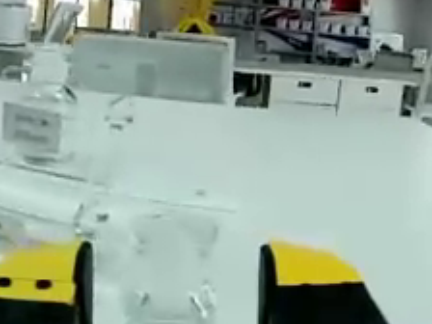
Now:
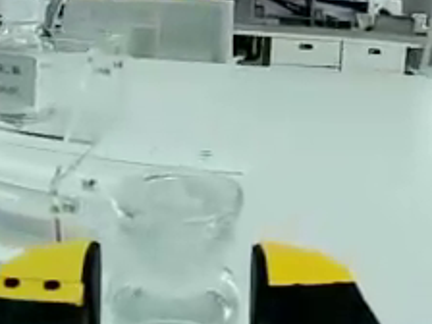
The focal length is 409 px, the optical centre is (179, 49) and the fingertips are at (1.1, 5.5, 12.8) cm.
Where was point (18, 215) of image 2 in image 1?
[47, 242]
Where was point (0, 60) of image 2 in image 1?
[31, 114]
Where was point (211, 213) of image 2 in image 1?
[210, 243]
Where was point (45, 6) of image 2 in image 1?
[68, 67]
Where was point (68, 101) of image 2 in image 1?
[88, 149]
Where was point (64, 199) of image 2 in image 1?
[85, 229]
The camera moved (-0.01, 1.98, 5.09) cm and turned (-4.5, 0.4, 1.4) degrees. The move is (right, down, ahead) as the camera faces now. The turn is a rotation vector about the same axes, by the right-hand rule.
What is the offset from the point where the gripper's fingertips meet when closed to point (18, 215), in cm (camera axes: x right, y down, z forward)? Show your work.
In image 1: (47, 242)
Lens distortion: large, but it has little effect on this depth
Corrected for the turn = (47, 242) rotated by (4.5, -0.4, -1.4) degrees = (53, 207)
Shift in x = 53 - 18 = 35 px
Pixels from centre = 53 - 179 = -126 px
Depth = (focal length * move right - pixels from centre * move ahead) / shift = (409 * (-0.01) - (-126) * 5.09) / 35 = (-4.09 - (-641.34)) / 35 = 637.25 / 35 = 18.2 cm
Right of the camera ≈ -8.1 cm
Down from the camera ≈ 8.3 cm
Offset = (right, down, depth) - fingertips = (-8.1, 8.3, 18.2) - (1.1, 5.5, 12.8) = (-9.2, 2.8, 5.4) cm
If I closed now, would that point be between the fingertips? no
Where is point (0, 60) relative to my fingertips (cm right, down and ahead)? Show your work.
In image 1: (31, 114)
Lens distortion: too large to triangulate
Depth ≈ 22.9 cm
Right of the camera ≈ -10.7 cm
Down from the camera ≈ 0.7 cm
Offset = (right, down, depth) - fingertips = (-10.7, 0.7, 22.9) - (1.1, 5.5, 12.8) = (-11.8, -4.8, 10.1) cm
If I closed now, would that point be between the fingertips? no
